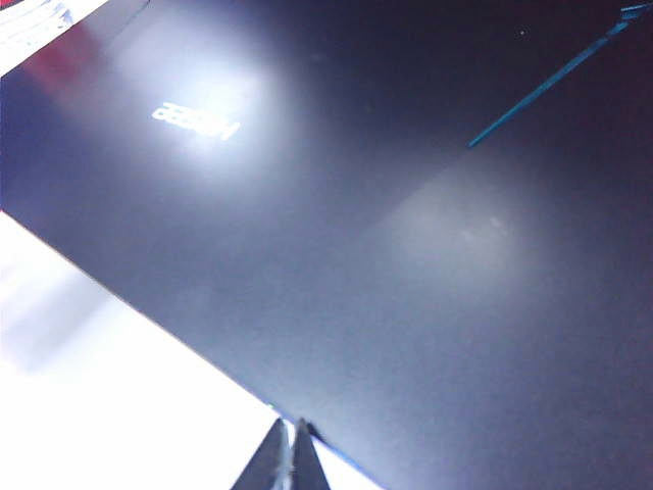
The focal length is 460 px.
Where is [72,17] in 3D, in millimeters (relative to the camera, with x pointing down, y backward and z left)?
(-181, -373, 208)

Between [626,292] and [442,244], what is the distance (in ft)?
0.149

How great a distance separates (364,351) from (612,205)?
77 mm

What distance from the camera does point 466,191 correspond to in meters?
0.140

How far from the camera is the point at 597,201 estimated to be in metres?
0.127

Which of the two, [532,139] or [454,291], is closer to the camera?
[454,291]

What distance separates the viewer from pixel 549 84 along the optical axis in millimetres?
159

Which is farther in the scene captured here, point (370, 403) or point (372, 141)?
point (372, 141)

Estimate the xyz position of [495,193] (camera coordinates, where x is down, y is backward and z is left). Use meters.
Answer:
(-0.015, -0.137, -0.048)

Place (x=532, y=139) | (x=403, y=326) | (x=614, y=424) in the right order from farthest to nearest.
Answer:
1. (x=532, y=139)
2. (x=403, y=326)
3. (x=614, y=424)

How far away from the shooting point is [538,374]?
0.104 meters

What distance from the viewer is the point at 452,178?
0.145 metres

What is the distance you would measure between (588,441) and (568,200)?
0.064 meters

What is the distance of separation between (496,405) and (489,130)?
0.090 meters

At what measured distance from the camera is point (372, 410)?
0.105 m

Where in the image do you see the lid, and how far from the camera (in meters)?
(367, 246), 0.137 meters

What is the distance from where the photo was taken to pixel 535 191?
5.27 inches

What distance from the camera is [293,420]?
109 mm
